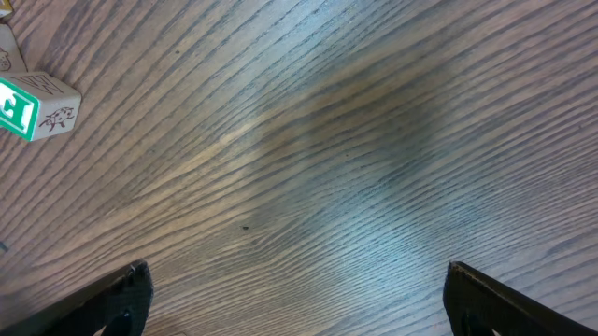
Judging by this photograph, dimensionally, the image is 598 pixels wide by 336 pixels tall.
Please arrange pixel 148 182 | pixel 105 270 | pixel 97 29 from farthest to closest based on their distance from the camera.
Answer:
pixel 105 270, pixel 148 182, pixel 97 29

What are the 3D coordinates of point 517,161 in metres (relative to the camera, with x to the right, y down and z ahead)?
(0.127, -0.003, 0.173)

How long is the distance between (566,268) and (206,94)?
0.252m

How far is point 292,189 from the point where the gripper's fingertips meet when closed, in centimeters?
10.7

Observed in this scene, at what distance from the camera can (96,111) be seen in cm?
20.1

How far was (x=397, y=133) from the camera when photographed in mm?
177

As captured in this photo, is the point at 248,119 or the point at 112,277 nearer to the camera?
the point at 112,277

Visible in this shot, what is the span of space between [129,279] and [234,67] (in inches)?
5.17

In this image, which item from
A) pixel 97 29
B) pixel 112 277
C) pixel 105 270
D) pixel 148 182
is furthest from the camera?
pixel 105 270

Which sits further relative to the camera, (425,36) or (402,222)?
(402,222)

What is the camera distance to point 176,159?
20.5 cm

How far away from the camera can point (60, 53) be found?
191 mm

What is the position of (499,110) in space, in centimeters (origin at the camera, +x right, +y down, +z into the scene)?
(11.1, -3.1, 16.5)

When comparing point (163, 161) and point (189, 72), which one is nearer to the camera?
point (189, 72)

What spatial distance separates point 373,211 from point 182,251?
0.147 meters

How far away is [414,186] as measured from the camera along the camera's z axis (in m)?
0.187

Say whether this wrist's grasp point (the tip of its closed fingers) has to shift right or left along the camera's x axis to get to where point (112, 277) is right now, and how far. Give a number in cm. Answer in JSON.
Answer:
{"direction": "left", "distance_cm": 4.7}

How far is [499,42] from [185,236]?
0.232 meters

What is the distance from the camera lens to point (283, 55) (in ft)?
0.564

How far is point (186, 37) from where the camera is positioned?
17.6 centimetres

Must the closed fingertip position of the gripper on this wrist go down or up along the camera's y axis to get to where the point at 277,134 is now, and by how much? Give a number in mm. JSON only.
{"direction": "up", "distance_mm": 55}

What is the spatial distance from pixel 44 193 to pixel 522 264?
13.67 inches

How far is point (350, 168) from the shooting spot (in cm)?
18.9

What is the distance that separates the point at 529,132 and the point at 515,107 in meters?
0.017

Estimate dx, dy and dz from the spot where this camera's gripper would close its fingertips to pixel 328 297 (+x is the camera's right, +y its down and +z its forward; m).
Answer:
(0.024, 0.063, 0.132)

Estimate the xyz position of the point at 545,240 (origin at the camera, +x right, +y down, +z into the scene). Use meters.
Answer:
(0.154, 0.046, 0.186)

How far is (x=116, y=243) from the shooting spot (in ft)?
0.786
